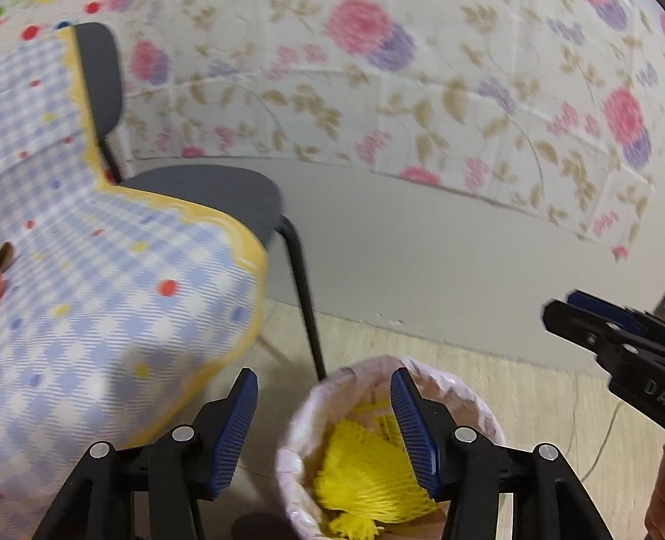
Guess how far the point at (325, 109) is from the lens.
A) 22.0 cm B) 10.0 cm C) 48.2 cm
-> C)
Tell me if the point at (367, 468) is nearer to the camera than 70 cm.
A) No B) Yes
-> B)
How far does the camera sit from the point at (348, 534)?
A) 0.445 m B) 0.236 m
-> B)
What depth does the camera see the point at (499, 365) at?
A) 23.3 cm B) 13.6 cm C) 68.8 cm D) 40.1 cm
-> C)
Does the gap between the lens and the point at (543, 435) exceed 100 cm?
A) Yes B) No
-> B)
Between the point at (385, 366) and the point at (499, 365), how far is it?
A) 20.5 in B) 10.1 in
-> A)
